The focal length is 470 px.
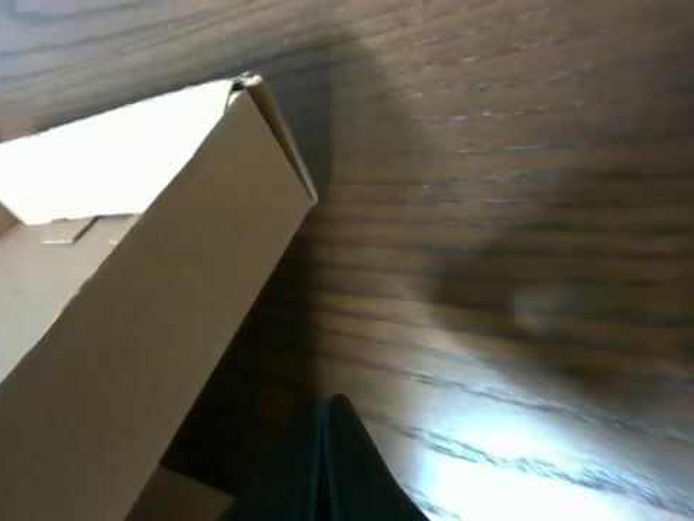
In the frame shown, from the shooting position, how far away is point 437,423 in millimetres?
127

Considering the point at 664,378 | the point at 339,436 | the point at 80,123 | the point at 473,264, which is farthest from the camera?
the point at 80,123

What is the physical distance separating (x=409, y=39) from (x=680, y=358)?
0.329 feet

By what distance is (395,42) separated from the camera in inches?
5.17

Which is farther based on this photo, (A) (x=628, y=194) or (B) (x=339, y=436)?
(A) (x=628, y=194)

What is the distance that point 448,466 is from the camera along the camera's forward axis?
12.5cm

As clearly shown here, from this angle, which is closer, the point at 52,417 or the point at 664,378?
the point at 52,417

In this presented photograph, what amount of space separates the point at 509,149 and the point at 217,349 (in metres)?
0.085

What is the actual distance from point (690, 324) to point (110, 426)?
0.377 feet

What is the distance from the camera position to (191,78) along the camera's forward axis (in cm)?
17.7

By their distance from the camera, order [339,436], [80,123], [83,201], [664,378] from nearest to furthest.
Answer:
[339,436]
[664,378]
[80,123]
[83,201]

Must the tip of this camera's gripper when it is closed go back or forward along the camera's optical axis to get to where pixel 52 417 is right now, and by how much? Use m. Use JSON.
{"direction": "back", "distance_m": 0.022}

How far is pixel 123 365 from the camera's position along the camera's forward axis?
0.085m

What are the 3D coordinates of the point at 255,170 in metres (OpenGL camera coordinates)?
(-0.023, 0.023, -0.116)

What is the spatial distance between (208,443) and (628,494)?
0.134 metres

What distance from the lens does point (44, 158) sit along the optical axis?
17.6 centimetres

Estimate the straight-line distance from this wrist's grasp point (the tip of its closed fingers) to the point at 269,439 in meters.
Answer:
0.072

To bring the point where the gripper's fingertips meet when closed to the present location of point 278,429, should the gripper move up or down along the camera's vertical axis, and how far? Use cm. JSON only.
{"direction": "down", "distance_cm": 2.2}

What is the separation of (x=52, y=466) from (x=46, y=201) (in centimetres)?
16.6

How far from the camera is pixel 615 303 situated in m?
0.105

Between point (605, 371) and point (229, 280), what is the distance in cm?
8.7

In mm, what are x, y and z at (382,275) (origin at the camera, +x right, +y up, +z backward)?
(10, -4, -135)

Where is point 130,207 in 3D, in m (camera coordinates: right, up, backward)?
(-0.082, 0.020, -0.174)

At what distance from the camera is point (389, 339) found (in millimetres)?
134

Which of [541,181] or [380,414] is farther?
[380,414]

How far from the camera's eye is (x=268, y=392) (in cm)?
15.8

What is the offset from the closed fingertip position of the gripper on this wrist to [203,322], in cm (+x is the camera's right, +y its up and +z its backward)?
(-2.7, 2.1, -0.8)
